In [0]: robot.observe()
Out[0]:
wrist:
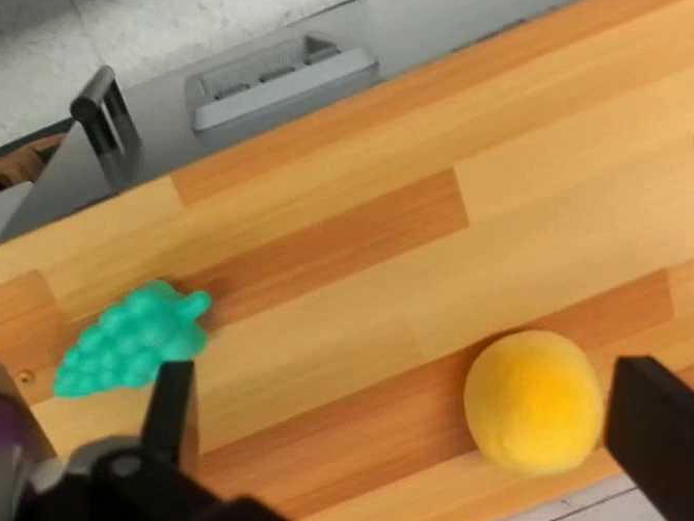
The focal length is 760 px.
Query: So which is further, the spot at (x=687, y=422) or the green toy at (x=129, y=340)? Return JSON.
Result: {"result": "green toy at (x=129, y=340)"}
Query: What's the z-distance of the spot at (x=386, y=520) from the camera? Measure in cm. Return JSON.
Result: {"result_cm": 41.0}
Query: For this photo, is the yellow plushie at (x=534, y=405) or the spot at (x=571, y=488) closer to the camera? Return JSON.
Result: {"result": "yellow plushie at (x=534, y=405)"}
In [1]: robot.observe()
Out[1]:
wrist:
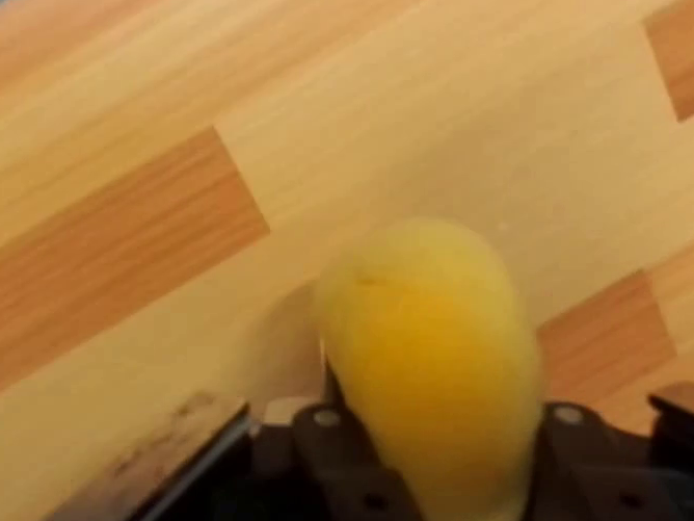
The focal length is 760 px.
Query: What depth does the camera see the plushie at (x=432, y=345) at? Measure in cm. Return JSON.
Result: {"result_cm": 14.7}
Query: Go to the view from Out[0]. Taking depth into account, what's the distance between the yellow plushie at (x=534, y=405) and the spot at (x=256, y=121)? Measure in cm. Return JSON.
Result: {"result_cm": 19.9}
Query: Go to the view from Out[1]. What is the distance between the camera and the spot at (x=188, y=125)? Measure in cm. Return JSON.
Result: {"result_cm": 18.5}
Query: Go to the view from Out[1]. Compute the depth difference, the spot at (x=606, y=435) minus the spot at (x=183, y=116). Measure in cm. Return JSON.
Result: {"result_cm": -5.4}
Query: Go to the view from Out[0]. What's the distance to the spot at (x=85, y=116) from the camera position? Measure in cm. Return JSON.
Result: {"result_cm": 46.1}
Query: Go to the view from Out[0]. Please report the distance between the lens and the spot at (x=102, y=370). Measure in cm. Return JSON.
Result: {"result_cm": 32.4}
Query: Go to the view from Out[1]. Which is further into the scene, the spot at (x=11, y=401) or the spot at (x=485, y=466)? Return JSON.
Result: {"result": "spot at (x=11, y=401)"}
